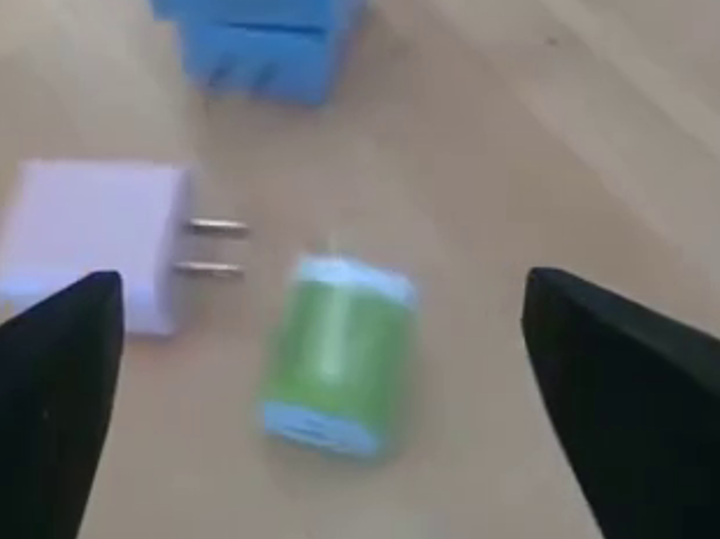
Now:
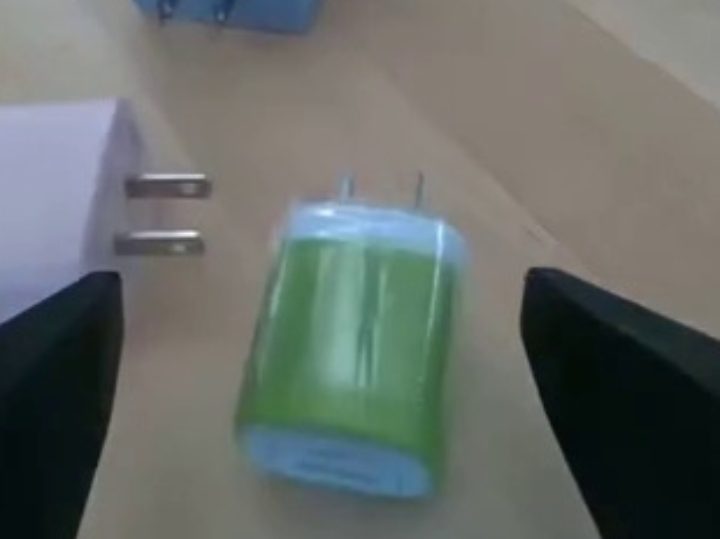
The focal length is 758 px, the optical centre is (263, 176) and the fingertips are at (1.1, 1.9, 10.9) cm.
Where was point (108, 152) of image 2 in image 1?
[173, 206]
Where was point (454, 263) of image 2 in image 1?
[405, 305]
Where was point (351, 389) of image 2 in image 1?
[332, 383]
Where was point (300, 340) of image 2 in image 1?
[300, 349]
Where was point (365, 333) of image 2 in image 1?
[344, 347]
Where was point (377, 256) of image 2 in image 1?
[355, 297]
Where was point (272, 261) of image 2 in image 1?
[285, 292]
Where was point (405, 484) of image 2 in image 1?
[361, 447]
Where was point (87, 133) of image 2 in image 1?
[158, 191]
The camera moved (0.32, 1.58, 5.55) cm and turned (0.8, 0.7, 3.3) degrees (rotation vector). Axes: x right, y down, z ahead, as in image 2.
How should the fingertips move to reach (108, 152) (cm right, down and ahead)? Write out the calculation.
Same point in image 1: (173, 206)
Lens distortion: small
With the camera's turn undone = (173, 206) rotated by (-0.8, -0.7, -3.3) degrees = (166, 222)
Disparity in y = 222 - 152 = 70 px
Pixels from centre = 222 - 176 = 46 px
Depth = (focal length · move down - pixels from centre · move ahead) / disparity = (758 · 1.58 - 46 · 5.55) / 70 = (1197.64 - 255.3) / 70 = 942.34 / 70 = 13.5 cm
Right of the camera = (x - centre x) · depth / focal length = (108 - 263) · 13.5 / 758 = -2.8 cm
Down from the camera = (y - centre y) · depth / focal length = (152 - 176) · 13.5 / 758 = -0.4 cm
From the fingertips = (right, down, depth) - fingertips = (-2.8, -0.4, 13.5) - (1.1, 1.9, 10.9) = (-3.9, -2.3, 2.6) cm
If I closed now, would that point be between the fingertips? no
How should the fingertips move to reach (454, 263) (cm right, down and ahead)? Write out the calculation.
Same point in image 1: (405, 305)
Lens distortion: small
With the camera's turn undone = (405, 305) rotated by (-0.8, -0.7, -3.3) degrees = (403, 307)
Disparity in x = 403 - 454 = -51 px
Pixels from centre = 403 - 263 = 140 px
Depth = (focal length · move right - pixels from centre · move ahead) / disparity = (758 · 0.32 - 140 · 5.55) / (-51) = (242.56 - 777) / (-51) = -534.44 / (-51) = 10.5 cm
Right of the camera = (x - centre x) · depth / focal length = (454 - 263) · 10.5 / 758 = 2.6 cm
Down from the camera = (y - centre y) · depth / focal length = (263 - 176) · 10.5 / 758 = 1.2 cm
From the fingertips = (right, down, depth) - fingertips = (2.6, 1.2, 10.5) - (1.1, 1.9, 10.9) = (1.5, -0.7, -0.4) cm
If I closed now, would that point be between the fingertips? yes
